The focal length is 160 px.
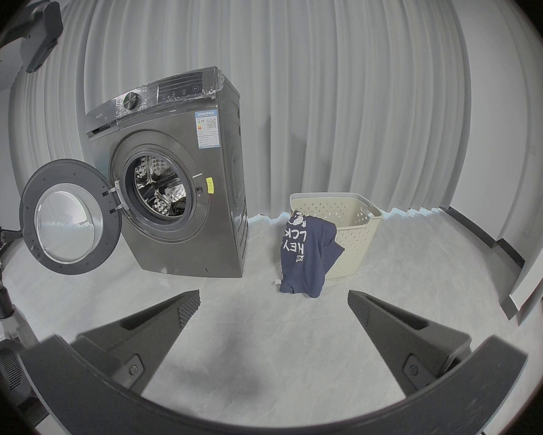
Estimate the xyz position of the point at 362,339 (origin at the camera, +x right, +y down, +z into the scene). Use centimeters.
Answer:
(34.8, 46.8, 46.6)

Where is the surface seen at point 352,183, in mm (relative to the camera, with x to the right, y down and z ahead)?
(600, -247, 1080)

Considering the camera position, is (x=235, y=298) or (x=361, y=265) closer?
(x=235, y=298)

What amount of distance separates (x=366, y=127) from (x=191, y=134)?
105.0 centimetres

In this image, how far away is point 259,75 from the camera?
744 mm

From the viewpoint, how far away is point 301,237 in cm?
54.1

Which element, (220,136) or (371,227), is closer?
(220,136)

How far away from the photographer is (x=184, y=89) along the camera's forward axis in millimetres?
329

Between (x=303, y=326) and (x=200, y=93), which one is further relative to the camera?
(x=303, y=326)

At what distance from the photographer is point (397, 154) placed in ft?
3.238

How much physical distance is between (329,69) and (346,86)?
14.4cm

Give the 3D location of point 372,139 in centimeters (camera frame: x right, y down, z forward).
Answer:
(71.8, -54.4, 93.3)

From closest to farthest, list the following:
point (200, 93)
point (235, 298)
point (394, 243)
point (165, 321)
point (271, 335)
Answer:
point (165, 321) < point (200, 93) < point (271, 335) < point (235, 298) < point (394, 243)

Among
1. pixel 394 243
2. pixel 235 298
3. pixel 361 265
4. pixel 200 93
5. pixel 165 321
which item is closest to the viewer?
pixel 165 321

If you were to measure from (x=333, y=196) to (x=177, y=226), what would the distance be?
0.729 meters

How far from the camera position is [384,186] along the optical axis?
113.3 cm

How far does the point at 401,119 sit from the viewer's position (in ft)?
2.758

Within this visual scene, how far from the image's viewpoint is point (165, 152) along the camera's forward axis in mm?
436

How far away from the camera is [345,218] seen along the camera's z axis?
82.4cm

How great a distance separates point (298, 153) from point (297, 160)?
0.152 feet

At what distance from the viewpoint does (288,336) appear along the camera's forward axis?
512mm

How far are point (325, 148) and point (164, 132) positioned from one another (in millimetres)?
920

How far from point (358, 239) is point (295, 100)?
34.09 inches
